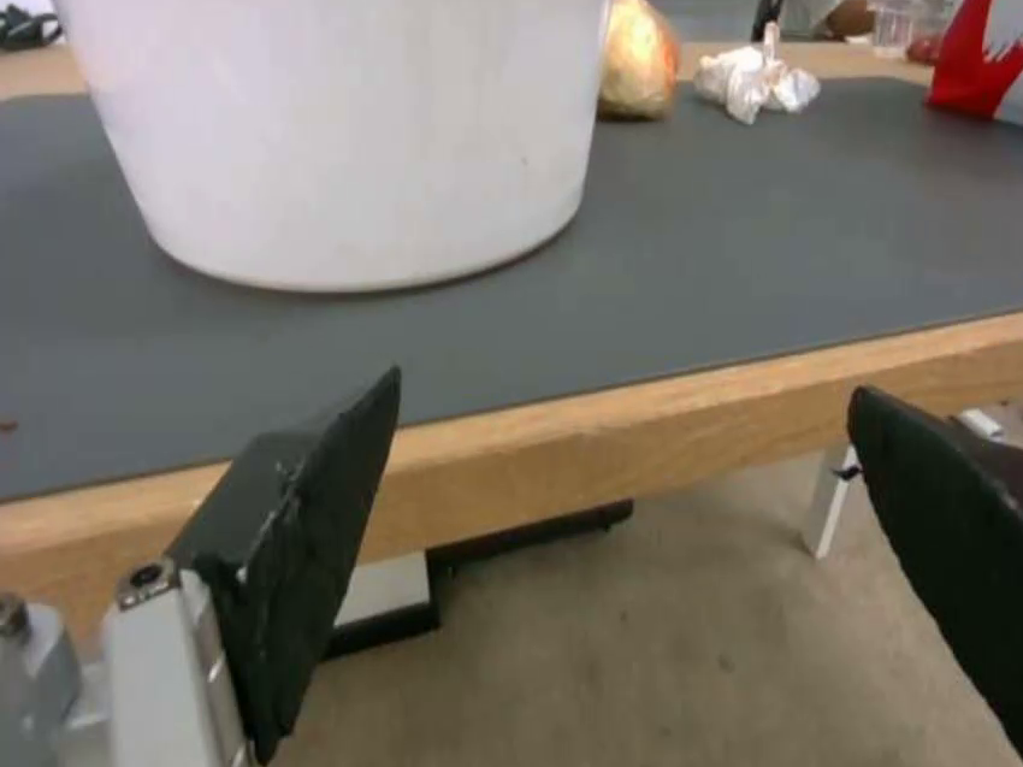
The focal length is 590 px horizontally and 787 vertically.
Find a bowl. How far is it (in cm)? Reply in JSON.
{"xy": [348, 116], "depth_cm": 17.2}
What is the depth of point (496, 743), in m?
0.94
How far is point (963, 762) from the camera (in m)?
0.93
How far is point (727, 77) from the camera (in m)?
0.47
